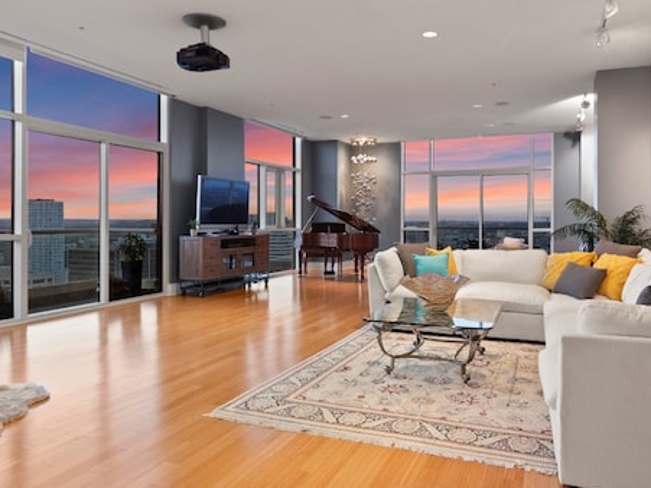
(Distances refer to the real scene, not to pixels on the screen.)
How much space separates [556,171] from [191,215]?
301 inches

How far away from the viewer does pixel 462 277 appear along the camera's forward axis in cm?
481

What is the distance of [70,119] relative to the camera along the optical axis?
21.1 feet

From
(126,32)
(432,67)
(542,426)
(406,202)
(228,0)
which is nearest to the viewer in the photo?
(542,426)

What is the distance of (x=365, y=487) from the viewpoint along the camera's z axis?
2267 mm

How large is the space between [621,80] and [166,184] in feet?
20.8

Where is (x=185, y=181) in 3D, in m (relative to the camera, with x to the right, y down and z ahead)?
(-2.18, -0.99, 8.12)

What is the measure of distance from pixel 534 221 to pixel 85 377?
9754 mm

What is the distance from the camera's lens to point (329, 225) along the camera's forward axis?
10217 mm

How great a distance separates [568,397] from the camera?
82.2 inches

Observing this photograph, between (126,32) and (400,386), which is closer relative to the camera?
(400,386)

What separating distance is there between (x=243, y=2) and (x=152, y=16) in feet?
2.97

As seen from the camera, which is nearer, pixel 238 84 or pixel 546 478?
pixel 546 478

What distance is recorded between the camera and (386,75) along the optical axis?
642 cm

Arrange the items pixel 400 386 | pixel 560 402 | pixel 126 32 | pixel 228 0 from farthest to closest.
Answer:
pixel 126 32 → pixel 228 0 → pixel 400 386 → pixel 560 402

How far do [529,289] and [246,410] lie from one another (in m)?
3.05

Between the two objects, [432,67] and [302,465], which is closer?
[302,465]

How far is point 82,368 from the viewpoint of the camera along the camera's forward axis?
4082mm

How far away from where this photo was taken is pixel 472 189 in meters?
11.6

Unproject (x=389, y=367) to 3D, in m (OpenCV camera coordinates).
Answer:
(0.48, 0.91, 3.82)

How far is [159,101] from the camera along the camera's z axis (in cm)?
778

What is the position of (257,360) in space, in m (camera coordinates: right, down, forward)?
(-0.54, 0.94, 4.24)

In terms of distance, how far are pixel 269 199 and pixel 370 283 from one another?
18.9 ft
